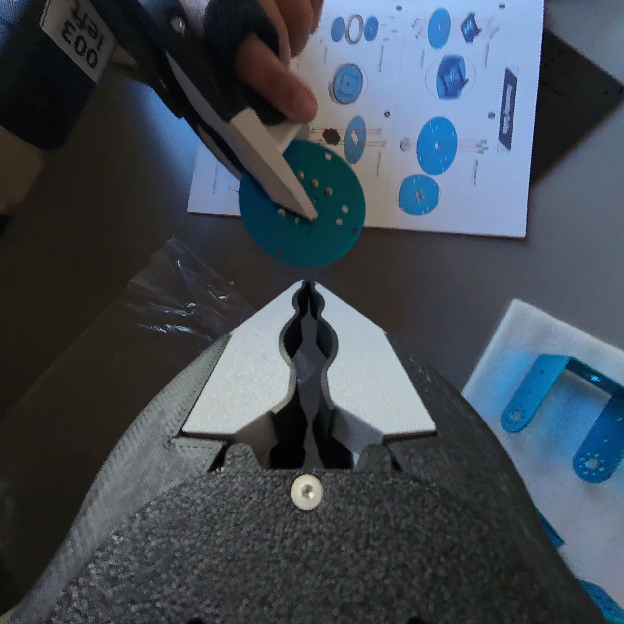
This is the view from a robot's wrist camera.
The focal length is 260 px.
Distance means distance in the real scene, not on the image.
Query: What is the Euclidean distance between the spot at column 605, row 255 and the spot at column 63, row 375? Reply in plain English.
Result: In the real scene, the spot at column 605, row 255 and the spot at column 63, row 375 are separated by 463 mm, point to point.
Query: How far is the spot at column 63, row 375 from where the picture was taken? Reply in plain English.
Result: The depth at the spot at column 63, row 375 is 236 mm.
Query: which is nearer, the spot at column 339, row 546 or the spot at column 477, row 321
Reply in plain English.
Result: In the depth comparison of the spot at column 339, row 546 and the spot at column 477, row 321, the closer one is the spot at column 339, row 546.
Query: depth of the spot at column 364, row 240
Reply in plain English.
Result: From the lens, the spot at column 364, row 240 is about 222 mm away.
Query: What is the depth value of the spot at column 99, row 66? Reply in plain English.
Result: The spot at column 99, row 66 appears at a camera distance of 159 mm.
Query: The spot at column 605, row 255: less than 91 mm from camera?
Result: no
Query: Where along the depth axis is the spot at column 526, row 27, counting from the camera? Reply in plain English.
Result: The spot at column 526, row 27 is at a depth of 219 mm.
